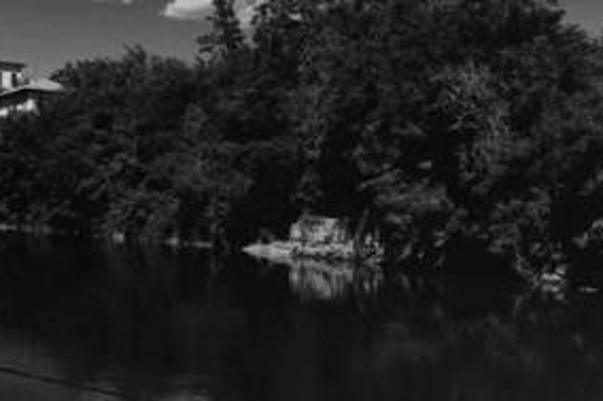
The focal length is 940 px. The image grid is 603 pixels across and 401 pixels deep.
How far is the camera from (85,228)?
3218cm

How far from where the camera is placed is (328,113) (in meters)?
22.5

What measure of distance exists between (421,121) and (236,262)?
5.71 metres

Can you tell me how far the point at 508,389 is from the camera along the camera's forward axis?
30.9 feet

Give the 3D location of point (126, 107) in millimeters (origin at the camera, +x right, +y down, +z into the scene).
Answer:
(-6153, -3289, 32627)

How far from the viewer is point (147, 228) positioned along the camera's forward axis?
29.6m

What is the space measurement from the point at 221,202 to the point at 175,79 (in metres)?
7.50

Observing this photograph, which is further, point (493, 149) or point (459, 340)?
point (493, 149)

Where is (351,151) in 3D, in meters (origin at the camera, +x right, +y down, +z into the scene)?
(1.18, -1.17, 22.63)

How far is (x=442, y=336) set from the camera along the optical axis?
12.5 meters

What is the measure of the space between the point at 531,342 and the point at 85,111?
78.2ft

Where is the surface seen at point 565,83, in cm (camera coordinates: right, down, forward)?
(518, -230, 1904)

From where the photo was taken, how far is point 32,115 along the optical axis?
34936mm

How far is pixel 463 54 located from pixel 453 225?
3.63 m

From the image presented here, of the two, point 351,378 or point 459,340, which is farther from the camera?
point 459,340

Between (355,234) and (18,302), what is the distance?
10.6 m

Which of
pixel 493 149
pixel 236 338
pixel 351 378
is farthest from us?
pixel 493 149

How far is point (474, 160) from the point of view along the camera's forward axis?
19354 millimetres

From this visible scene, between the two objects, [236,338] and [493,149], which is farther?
[493,149]

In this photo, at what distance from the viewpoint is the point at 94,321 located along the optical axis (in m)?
12.6

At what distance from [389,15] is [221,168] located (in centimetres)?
675

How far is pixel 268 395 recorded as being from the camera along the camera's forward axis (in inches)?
342

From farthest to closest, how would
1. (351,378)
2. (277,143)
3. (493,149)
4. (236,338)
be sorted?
(277,143) → (493,149) → (236,338) → (351,378)
